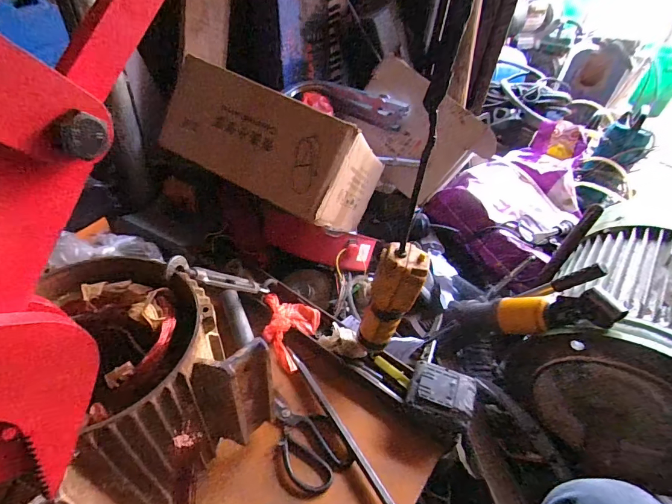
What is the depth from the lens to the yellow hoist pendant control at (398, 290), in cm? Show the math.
Edges: (410, 242), (375, 351)
Real size across the view ~ 16.6 cm
Apparent size = sqrt((410 - 375)**2 + (351 - 242)**2) = 114 px
Focal length ~ 380 px
Distance from the camera = focal length * real size / apparent size = 380 * 16.6 / 114 = 55.3 cm
